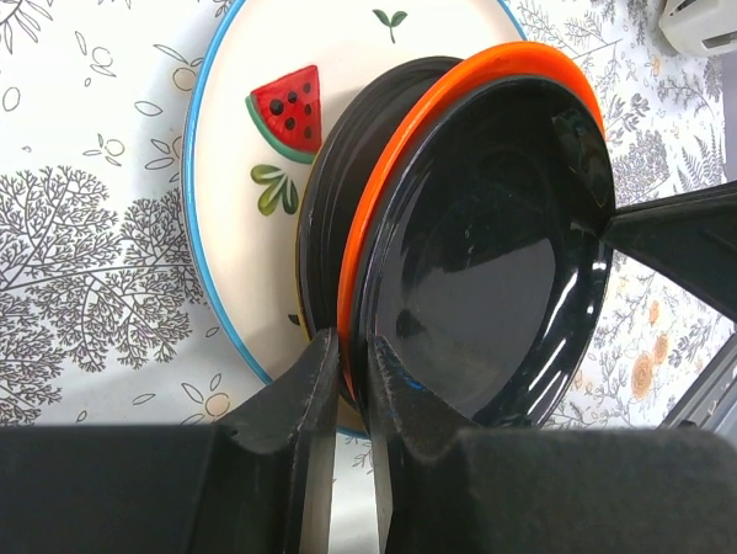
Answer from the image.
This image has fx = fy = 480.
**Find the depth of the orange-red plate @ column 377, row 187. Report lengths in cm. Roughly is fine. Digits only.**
13

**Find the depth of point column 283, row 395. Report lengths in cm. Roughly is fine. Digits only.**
9

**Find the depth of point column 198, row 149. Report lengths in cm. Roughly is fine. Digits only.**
14

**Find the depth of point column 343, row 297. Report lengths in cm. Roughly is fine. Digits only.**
14

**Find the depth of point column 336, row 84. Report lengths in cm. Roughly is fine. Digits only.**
19

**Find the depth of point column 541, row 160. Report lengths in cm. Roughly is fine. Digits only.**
19

